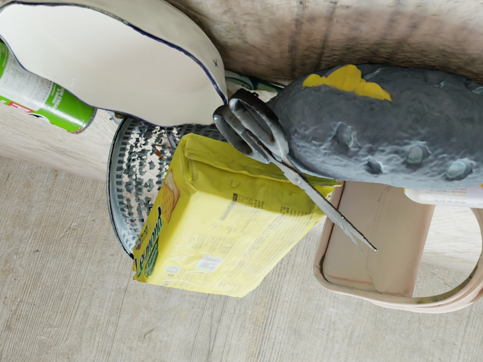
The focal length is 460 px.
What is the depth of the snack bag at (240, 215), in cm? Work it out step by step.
Opposite edges: (175, 151), (324, 215)
Real size ~ 17.8 cm
Size in the image = sqrt((324 - 175)**2 + (215 - 151)**2) = 162 px
Distance from the camera = focal length * real size / size in the image = 460 * 17.8 / 162 = 50.5 cm
